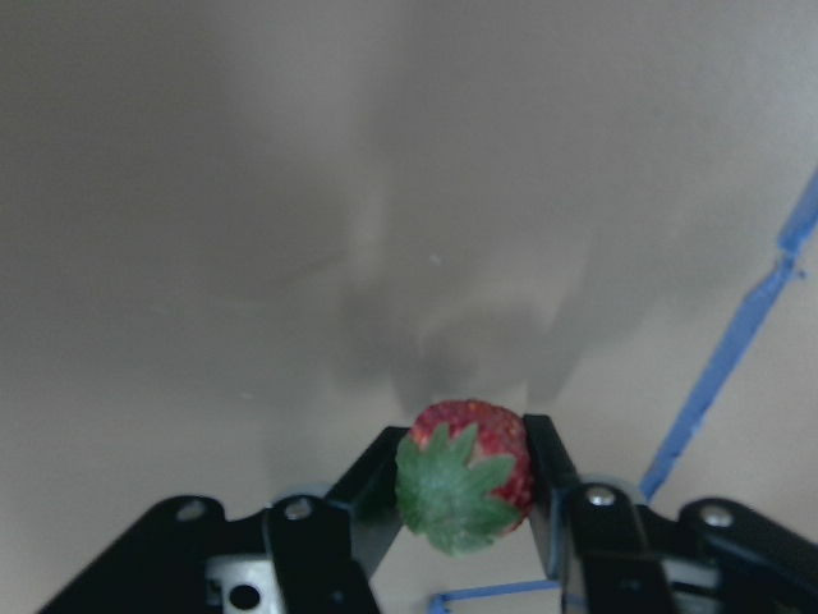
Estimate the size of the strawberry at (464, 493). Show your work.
Physical size ≈ 3.2 cm
Edge pixels: (464, 401), (464, 553)
Size in the image = 553 − 401 = 152 px
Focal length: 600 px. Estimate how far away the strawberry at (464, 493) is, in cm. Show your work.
Distance from the camera = focal length × physical size ÷ size in the image = 600 × 3.2 ÷ 152 = 12.6 cm
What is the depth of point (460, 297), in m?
0.136
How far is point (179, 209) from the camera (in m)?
0.111
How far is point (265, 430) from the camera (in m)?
0.158
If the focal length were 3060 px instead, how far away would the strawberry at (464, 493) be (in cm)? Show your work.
Distance from the camera = focal length × physical size ÷ size in the image = 3060 × 3.2 ÷ 152 = 64.4 cm
